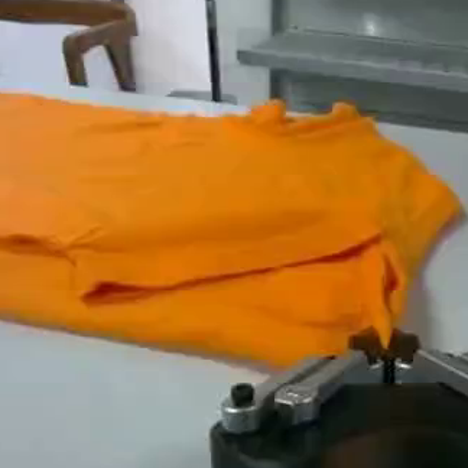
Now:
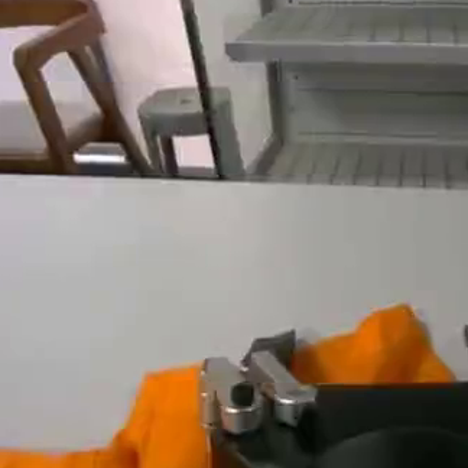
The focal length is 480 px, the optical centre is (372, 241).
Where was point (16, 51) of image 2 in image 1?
[67, 37]
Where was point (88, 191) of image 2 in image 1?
[141, 98]
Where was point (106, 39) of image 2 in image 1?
[135, 43]
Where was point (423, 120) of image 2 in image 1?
hidden
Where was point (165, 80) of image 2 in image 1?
[182, 82]
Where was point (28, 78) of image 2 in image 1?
[71, 61]
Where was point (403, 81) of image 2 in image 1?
[385, 103]
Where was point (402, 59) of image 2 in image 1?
[379, 78]
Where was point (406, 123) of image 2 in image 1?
hidden
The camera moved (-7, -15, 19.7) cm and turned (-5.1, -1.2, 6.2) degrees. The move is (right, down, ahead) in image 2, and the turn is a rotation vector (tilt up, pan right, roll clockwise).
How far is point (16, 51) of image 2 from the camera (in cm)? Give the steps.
Same point in image 1: (67, 37)
Lens distortion: too large to triangulate
Depth by eye ≈ 104.9 cm
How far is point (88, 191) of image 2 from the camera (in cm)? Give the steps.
Same point in image 1: (141, 98)
Lens distortion: small
With the camera's turn undone = (141, 98) rotated by (5.1, 1.2, -6.2) degrees = (130, 78)
Parallax in y = 78 - 191 = -113 px
Pixels from centre = 78 - 241 = -163 px
Depth = (focal length * move down - pixels from centre * move ahead) / parallax = (480 * (-15) - (-163) * 19.7) / (-113) = (-7200 - (-3211.1)) / (-113) = -3988.9 / (-113) = 35.3 cm
